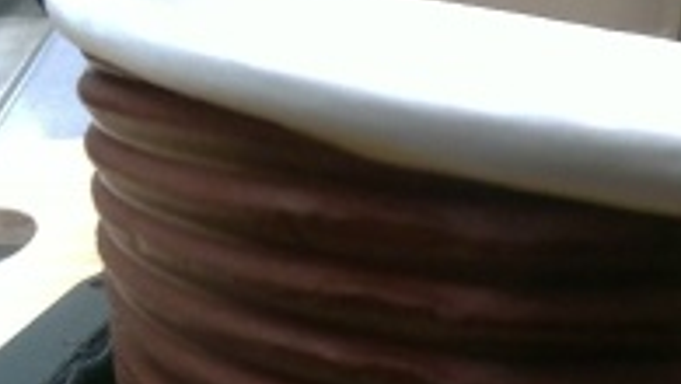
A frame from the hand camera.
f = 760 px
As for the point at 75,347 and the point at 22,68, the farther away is the point at 22,68.
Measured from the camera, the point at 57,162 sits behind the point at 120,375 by 286mm.
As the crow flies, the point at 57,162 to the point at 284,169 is 329mm.
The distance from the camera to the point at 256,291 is 50mm.
